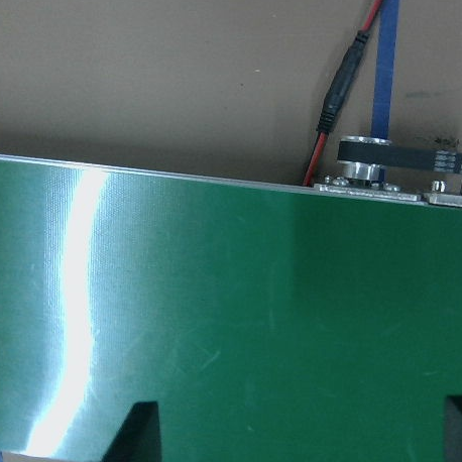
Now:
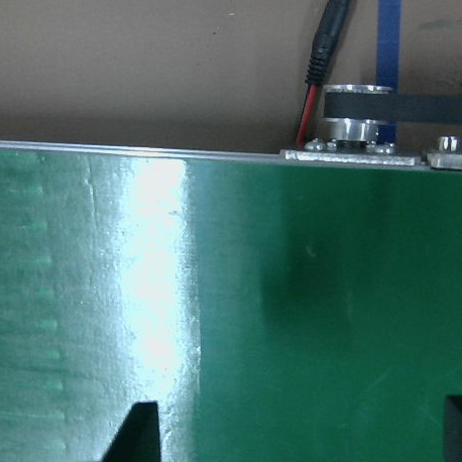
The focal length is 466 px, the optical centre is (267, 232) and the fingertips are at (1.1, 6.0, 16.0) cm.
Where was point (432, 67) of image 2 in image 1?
[413, 126]
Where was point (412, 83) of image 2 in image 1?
[397, 137]
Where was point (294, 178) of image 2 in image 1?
[322, 205]
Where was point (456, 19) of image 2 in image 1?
[433, 92]
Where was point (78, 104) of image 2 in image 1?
[110, 133]
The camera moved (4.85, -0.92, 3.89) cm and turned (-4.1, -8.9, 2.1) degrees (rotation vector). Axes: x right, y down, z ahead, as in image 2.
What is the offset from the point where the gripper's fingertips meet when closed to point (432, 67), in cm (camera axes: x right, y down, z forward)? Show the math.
Match in image 1: (413, 126)
Lens distortion: small
Corrected for the turn = (413, 126) rotated by (4.1, 8.9, -2.1) degrees = (496, 75)
Parallax in x = 496 − 432 = 64 px
Pixels from centre = 496 − 267 = 229 px
Depth = (focal length × move right − pixels from centre × move ahead) ÷ parallax = (466 × 4.85 − 229 × 3.89) ÷ 64 = (2260.1 − 890.81) ÷ 64 = 1369.29 ÷ 64 = 21.4 cm
Right of the camera = (x − centre x) × depth ÷ focal length = (432 − 267) × 21.4 ÷ 466 = 7.6 cm
Down from the camera = (y − centre y) × depth ÷ focal length = (67 − 232) × 21.4 ÷ 466 = -7.6 cm
From the fingertips = (right, down, depth) − fingertips = (7.6, -7.6, 21.4) − (1.1, 6.0, 16.0) = (6.5, -13.6, 5.4) cm
Between the fingers? no
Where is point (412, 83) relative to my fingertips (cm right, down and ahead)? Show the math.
Match in image 1: (397, 137)
Lens distortion: small
Corrected for the turn = (397, 137) rotated by (4.1, 8.9, -2.1) degrees = (478, 88)
Parallax in x = 478 − 412 = 66 px
Pixels from centre = 478 − 267 = 211 px
Depth = (focal length × move right − pixels from centre × move ahead) ÷ parallax = (466 × 4.85 − 211 × 3.89) ÷ 66 = (2260.1 − 820.79) ÷ 66 = 1439.31 ÷ 66 = 21.8 cm
Right of the camera = (x − centre x) × depth ÷ focal length = (412 − 267) × 21.8 ÷ 466 = 6.8 cm
Down from the camera = (y − centre y) × depth ÷ focal length = (83 − 232) × 21.8 ÷ 466 = -7.0 cm
From the fingertips = (right, down, depth) − fingertips = (6.8, -7.0, 21.8) − (1.1, 6.0, 16.0) = (5.7, -13.0, 5.8) cm
Between the fingers? no
